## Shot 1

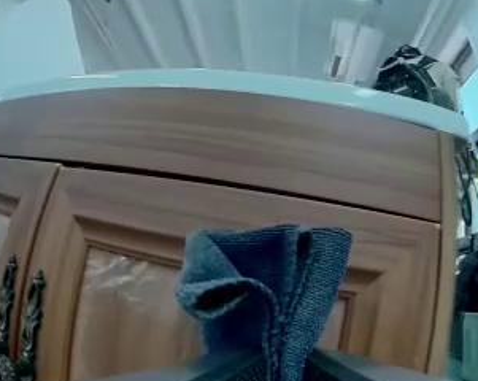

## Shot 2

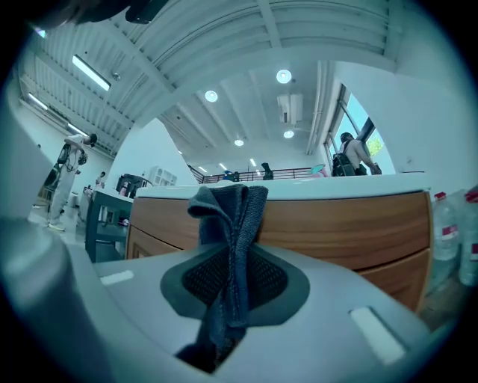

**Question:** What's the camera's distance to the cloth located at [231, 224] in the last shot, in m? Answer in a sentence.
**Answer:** The range from the camera to the cloth located at [231, 224] in the last shot is 0.10 m.

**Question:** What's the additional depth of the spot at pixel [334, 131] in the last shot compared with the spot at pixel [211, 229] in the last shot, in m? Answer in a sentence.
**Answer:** The range offset of the spot at pixel [334, 131] in the last shot beyond the spot at pixel [211, 229] in the last shot is 3.63 m.

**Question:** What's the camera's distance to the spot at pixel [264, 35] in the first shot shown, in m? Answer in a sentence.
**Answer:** The range from the camera to the spot at pixel [264, 35] in the first shot shown is 5.88 m.

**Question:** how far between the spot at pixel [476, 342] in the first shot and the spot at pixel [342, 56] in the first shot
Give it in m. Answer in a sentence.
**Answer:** The direct distance between the spot at pixel [476, 342] in the first shot and the spot at pixel [342, 56] in the first shot works out to 5.73 m.

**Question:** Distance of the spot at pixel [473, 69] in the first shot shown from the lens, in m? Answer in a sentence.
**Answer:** In camera coordinates, the spot at pixel [473, 69] in the first shot shown has a depth of 2.63 m.

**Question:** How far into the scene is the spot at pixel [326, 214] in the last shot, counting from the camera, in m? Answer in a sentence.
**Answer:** The distance between the lens and the spot at pixel [326, 214] in the last shot is 0.09 m.

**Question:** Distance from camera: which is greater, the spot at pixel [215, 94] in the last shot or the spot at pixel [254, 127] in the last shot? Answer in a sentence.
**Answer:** Of the two, the spot at pixel [215, 94] in the last shot and the spot at pixel [254, 127] in the last shot, the farther is the spot at pixel [254, 127] in the last shot.

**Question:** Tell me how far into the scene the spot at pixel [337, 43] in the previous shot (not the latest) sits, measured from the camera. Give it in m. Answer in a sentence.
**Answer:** From the lens, the spot at pixel [337, 43] in the previous shot (not the latest) is about 4.59 m away.

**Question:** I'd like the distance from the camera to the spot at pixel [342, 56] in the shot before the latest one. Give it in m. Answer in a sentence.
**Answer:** The spot at pixel [342, 56] in the shot before the latest one sits 4.79 m from the camera.

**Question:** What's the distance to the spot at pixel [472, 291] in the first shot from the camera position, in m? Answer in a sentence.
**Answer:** Judging by eye, the spot at pixel [472, 291] in the first shot is 0.99 m from the camera.

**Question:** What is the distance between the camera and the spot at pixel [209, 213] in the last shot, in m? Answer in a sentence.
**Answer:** The depth of the spot at pixel [209, 213] in the last shot is 0.10 m.

